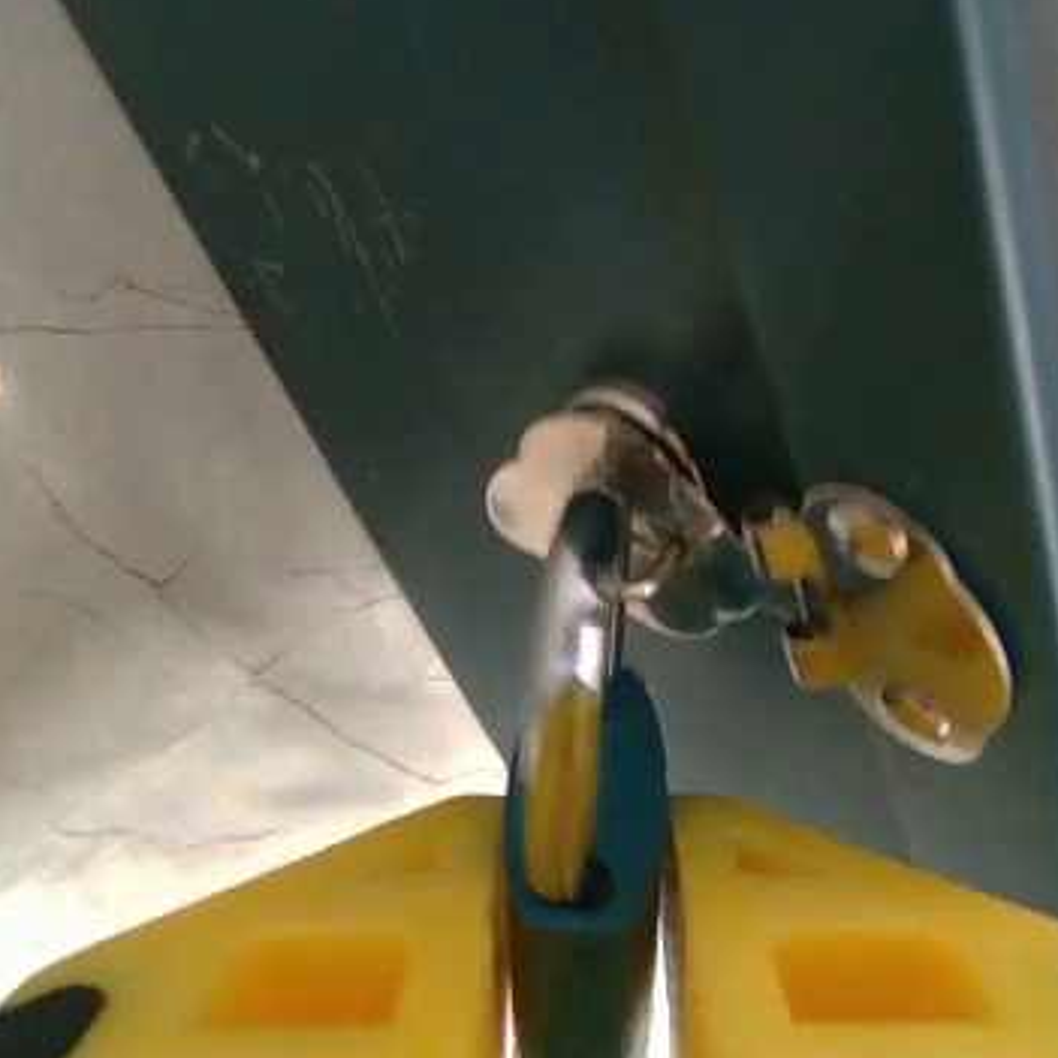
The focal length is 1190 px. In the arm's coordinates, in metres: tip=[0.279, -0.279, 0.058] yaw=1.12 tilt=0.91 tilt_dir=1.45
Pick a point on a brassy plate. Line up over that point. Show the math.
Brassy plate: at (893, 628)
Where the gripper would land: (283, 724)
Offset right in the image ~ -0.004 m
Offset up in the image ~ 0.027 m
Image right, in the arm's axes = (cos(yaw), sin(yaw)) = (cos(1.12), sin(1.12)) = (0.436, 0.900)
Image up, in the arm's axes = (-sin(yaw), cos(yaw)) = (-0.900, 0.436)
Move = offset right * image right + offset up * image up = -0.004 * (0.436, 0.900) + 0.027 * (-0.900, 0.436) = (-0.026, 0.008) m
Target = tip + move = (0.279, -0.279) + (-0.026, 0.008) = (0.253, -0.271) m
Distance to move = sqrt((-0.026)**2 + 0.008**2) = 0.027 m
Lined up already (within 0.02 m)? 0.027 >= 0.02, so no
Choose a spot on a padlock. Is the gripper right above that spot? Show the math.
Padlock: at (574, 712)
Where the gripper would land: (283, 724)
Offset right in the image ~ -0.014 m (measured parallel to the ground, though from here the point appears right of the landing spot)
Offset up in the image ~ 0.021 m
Image right, in the arm's axes = (cos(yaw), sin(yaw)) = (cos(1.12), sin(1.12)) = (0.436, 0.900)
Image up, in the arm's axes = (-sin(yaw), cos(yaw)) = (-0.900, 0.436)
Move = offset right * image right + offset up * image up = -0.014 * (0.436, 0.900) + 0.021 * (-0.900, 0.436) = (-0.025, -0.003) m
Target = tip + move = (0.279, -0.279) + (-0.025, -0.003) = (0.254, -0.282) m
Distance to move = sqrt((-0.025)**2 + (-0.003)**2) = 0.025 m
Lined up (within 0.02 m)? 0.025 >= 0.02, so no
